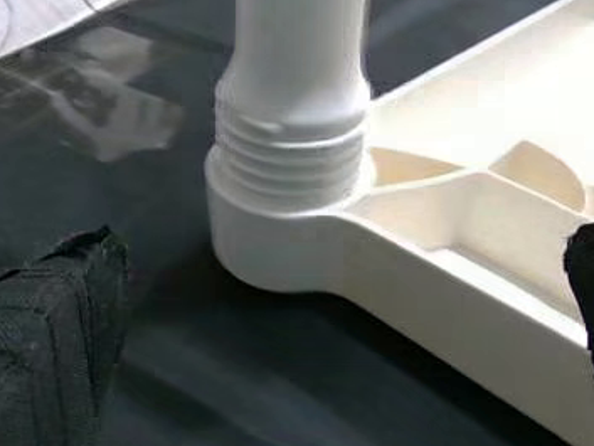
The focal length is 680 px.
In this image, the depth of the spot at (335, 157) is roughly 182 millimetres.
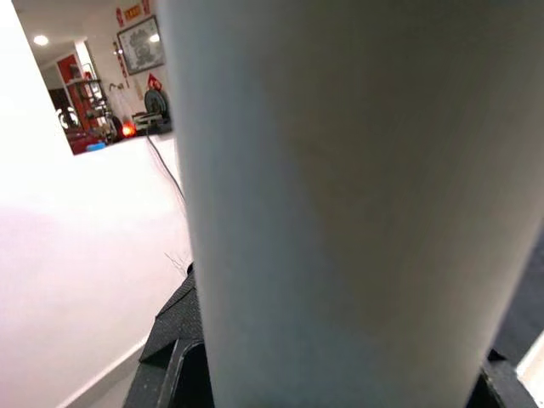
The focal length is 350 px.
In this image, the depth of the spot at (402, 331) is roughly 49 millimetres.
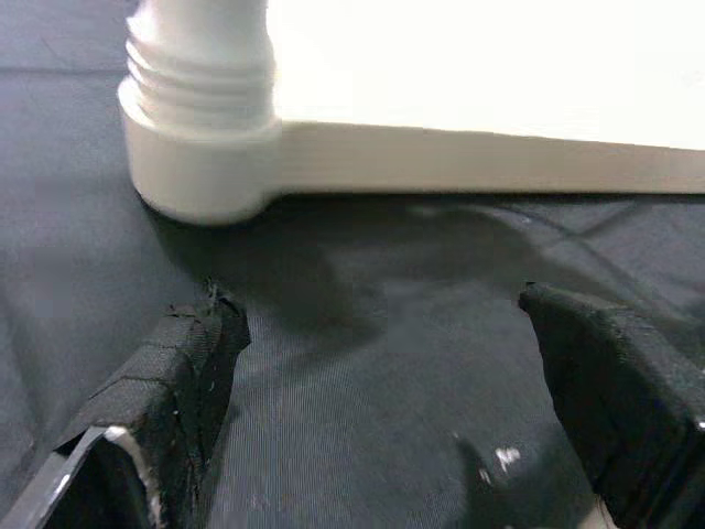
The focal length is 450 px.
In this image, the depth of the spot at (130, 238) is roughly 153 millimetres.
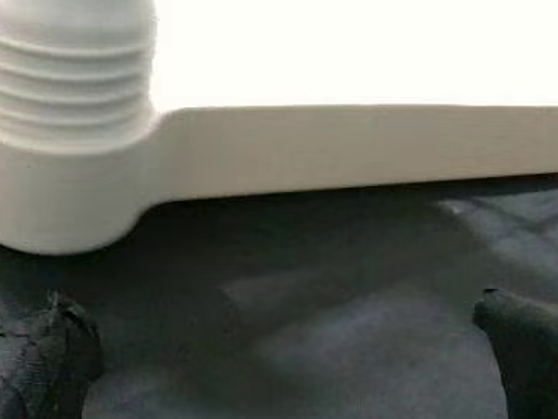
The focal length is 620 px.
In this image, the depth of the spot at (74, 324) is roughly 91 millimetres.
